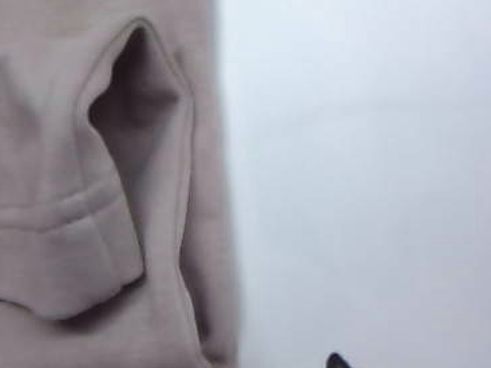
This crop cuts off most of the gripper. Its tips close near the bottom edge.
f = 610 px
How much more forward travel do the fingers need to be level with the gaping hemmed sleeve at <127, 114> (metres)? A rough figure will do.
0.08 m
